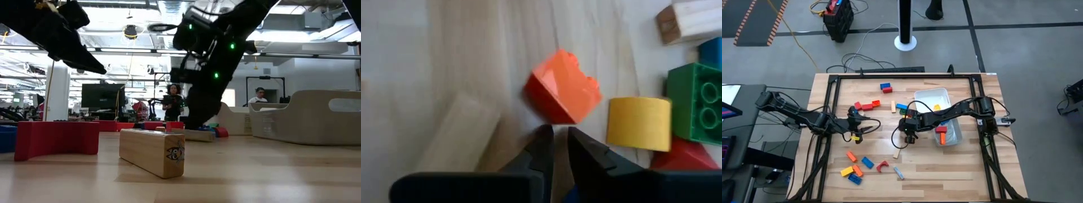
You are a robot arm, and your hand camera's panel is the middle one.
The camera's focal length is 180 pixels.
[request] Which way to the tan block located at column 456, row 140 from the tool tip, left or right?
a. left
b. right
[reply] a
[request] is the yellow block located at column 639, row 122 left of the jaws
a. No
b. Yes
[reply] a
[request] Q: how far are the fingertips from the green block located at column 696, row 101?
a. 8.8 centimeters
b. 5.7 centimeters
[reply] a
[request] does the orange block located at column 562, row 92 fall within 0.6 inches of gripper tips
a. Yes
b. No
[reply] b
